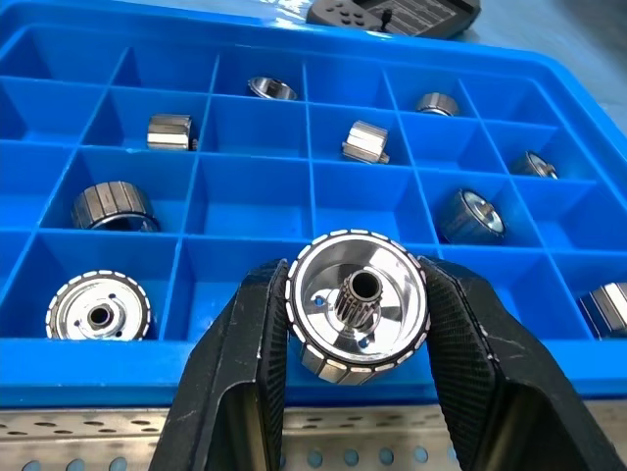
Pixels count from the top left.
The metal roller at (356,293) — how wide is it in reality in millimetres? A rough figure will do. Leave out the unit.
32
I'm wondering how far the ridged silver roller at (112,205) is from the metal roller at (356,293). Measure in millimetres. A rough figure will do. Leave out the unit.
115
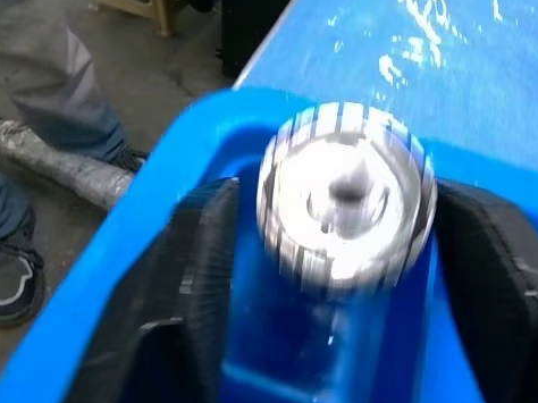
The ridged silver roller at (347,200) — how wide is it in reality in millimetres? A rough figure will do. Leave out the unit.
39
